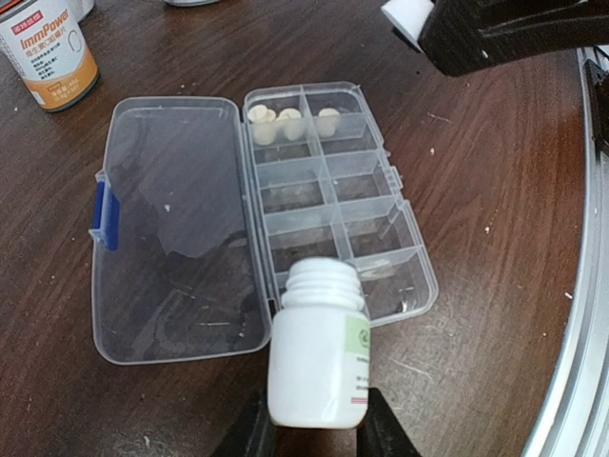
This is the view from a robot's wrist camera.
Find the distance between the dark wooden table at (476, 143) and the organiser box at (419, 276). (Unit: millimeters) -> around 103 mm
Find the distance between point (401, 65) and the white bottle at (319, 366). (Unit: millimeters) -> around 214 mm
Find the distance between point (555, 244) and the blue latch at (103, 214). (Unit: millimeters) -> around 238 mm
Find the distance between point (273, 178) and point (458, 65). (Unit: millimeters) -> around 102 mm
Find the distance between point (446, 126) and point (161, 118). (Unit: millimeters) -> around 177 mm
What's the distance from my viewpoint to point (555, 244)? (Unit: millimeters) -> around 157 mm
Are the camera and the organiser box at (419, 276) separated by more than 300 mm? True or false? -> false
